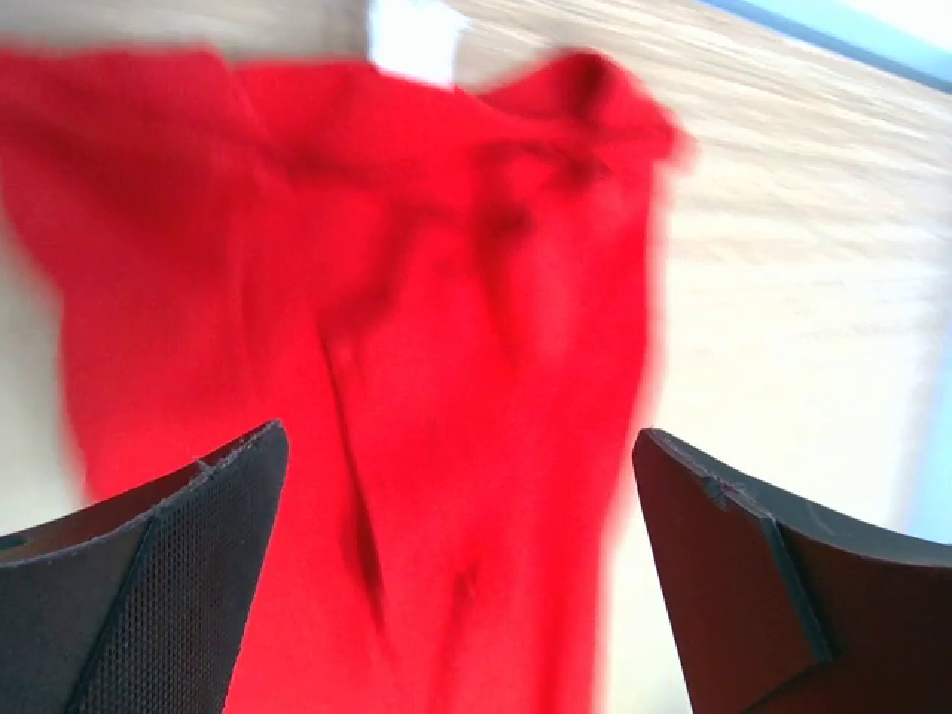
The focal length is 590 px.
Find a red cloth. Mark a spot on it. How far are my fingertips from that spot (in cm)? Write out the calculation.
Where the fingertips would meet: pixel (464, 431), depth: about 14.9 cm
Red cloth: pixel (391, 267), depth: about 23.4 cm
Ahead = object depth - fingertip depth = 23.4 - 14.9 = 8.5 cm
Right of the fingertips: about -3.1 cm
Down from the fingertips: about -5.6 cm
Total distance = sqrt(ahead^2 + right^2 + down^2) = sqrt(8.5^2 + (-3.1)^2 + (-5.6)^2) = 10.6 cm
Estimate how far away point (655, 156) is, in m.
0.299
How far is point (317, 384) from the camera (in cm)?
22.7
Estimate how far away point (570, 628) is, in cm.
33.5
